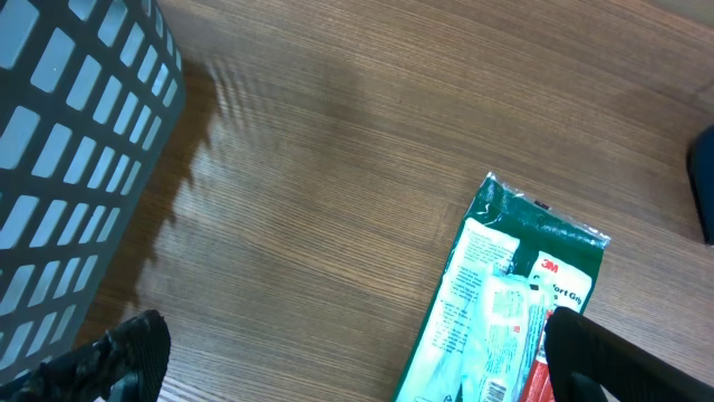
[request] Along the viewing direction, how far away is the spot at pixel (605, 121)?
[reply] About 362 mm.
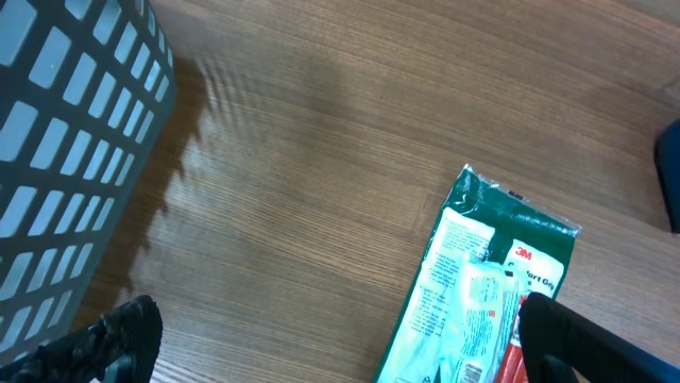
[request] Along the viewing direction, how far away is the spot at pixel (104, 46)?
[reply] About 188 mm.
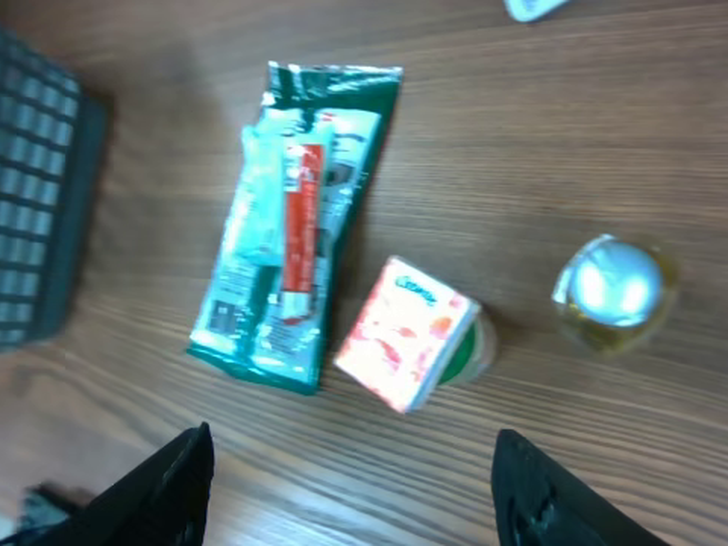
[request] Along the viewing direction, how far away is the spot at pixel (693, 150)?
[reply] About 323 mm.
